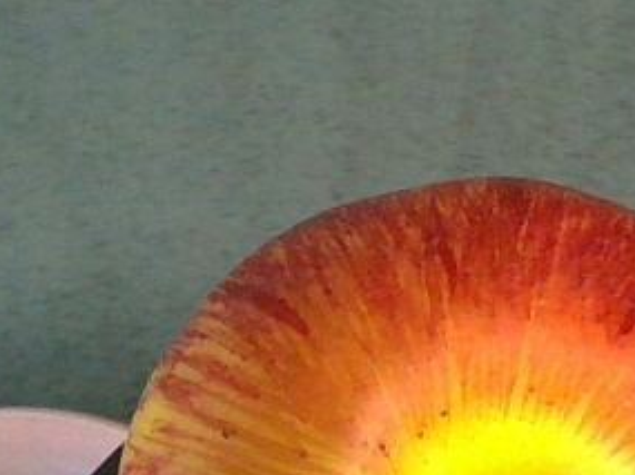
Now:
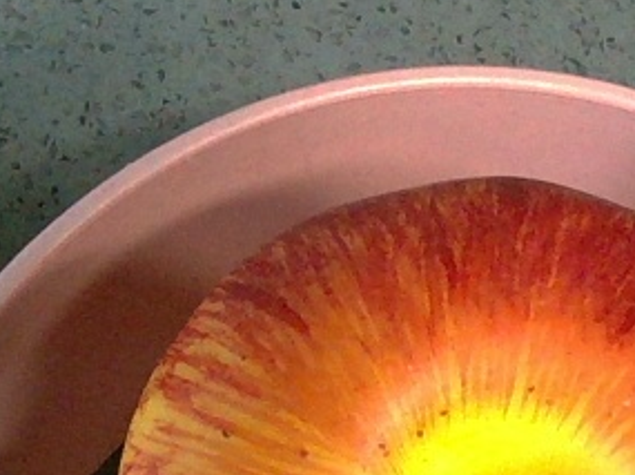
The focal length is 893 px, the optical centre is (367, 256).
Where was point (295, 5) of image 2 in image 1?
hidden
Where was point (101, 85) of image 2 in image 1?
hidden
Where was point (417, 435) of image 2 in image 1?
moved
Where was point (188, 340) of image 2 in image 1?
on the gripper
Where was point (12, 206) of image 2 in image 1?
hidden
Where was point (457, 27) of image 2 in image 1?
hidden
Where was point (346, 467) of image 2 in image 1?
moved
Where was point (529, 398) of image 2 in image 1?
moved
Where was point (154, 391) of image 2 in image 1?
on the gripper
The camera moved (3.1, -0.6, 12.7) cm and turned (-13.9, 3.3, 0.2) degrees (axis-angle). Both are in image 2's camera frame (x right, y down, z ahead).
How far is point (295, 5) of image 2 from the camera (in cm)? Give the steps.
Same point in image 1: hidden, so can't triangulate
Depth by eye: about 18.7 cm
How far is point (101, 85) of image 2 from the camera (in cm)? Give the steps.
Same point in image 1: hidden, so can't triangulate
Depth by eye: about 17.6 cm
